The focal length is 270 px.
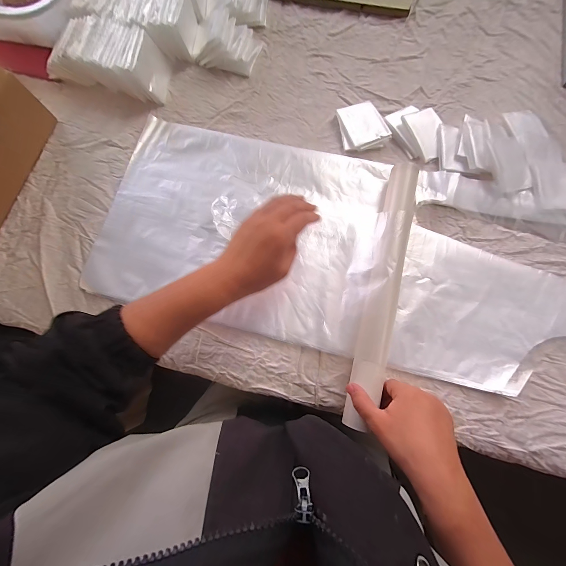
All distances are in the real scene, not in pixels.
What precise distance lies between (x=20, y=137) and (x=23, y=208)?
10.4 centimetres

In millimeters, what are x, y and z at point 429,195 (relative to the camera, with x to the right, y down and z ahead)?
(218, -130, 399)

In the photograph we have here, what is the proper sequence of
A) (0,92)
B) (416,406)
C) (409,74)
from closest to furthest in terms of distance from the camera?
(416,406)
(0,92)
(409,74)

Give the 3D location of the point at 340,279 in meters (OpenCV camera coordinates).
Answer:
(0.081, -0.005, 0.381)

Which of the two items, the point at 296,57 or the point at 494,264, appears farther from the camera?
the point at 296,57

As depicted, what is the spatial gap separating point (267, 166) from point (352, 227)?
6.59 inches

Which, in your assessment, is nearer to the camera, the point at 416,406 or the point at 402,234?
the point at 416,406

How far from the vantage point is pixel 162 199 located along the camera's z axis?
0.416 metres

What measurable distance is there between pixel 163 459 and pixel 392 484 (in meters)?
0.157

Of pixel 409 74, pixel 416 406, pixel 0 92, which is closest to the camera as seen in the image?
pixel 416 406

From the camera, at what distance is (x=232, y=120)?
0.459m

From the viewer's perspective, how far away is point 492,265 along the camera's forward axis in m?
0.380

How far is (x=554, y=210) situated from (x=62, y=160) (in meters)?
0.763

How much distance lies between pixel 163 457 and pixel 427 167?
1.653 ft

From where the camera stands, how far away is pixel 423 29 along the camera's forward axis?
507mm

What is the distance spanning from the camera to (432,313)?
369 millimetres

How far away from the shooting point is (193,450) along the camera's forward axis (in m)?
0.211

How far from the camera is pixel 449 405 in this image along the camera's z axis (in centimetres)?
34.2

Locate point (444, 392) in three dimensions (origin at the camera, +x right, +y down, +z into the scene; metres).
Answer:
(0.208, 0.141, 0.346)

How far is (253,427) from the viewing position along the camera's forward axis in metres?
0.254

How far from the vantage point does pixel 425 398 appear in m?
0.284

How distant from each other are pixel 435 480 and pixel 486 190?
399 millimetres
